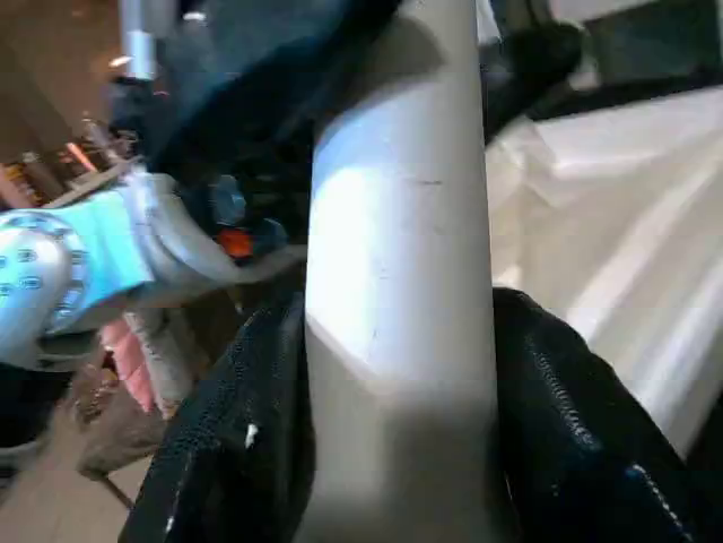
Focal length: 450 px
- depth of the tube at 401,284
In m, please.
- 0.082m from the camera.
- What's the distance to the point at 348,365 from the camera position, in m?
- Its depth is about 0.080m.
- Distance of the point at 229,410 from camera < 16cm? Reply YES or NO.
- YES
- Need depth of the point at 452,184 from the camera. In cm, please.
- 8.8cm from the camera.
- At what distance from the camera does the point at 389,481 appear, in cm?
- 7.3cm.
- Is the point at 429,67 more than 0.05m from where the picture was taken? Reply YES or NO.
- YES
